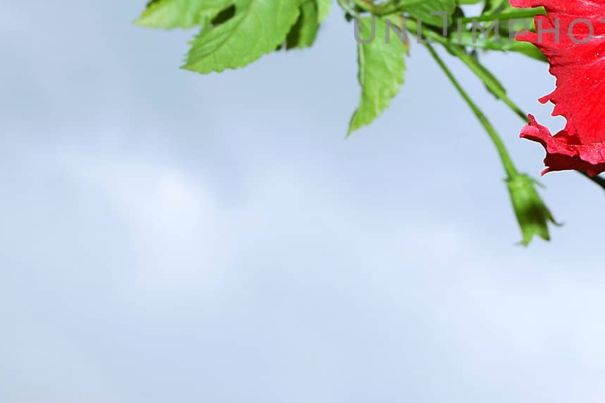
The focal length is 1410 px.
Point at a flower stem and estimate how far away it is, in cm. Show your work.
Position in the image: (478, 116)
Edges: (429, 44), (517, 175)
Size in the image = sqrt((517 - 429)^2 + (175 - 44)^2) = 158 px
Real size: about 5.4 cm
Distance = focal length * real size / size in the image = 1410 * 5.4 / 158 = 48.2 cm
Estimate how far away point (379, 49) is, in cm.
49.4
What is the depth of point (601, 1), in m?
0.416
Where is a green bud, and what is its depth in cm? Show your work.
Position in the image: (529, 208)
Edges: (517, 174), (547, 241)
Size in the image = sqrt((547 - 517)^2 + (241 - 174)^2) = 73 px
Real size: about 2.5 cm
Distance = focal length * real size / size in the image = 1410 * 2.5 / 73 = 48.3 cm
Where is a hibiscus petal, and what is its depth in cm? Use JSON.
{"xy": [603, 41], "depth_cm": 41.9}
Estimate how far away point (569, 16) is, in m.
0.414
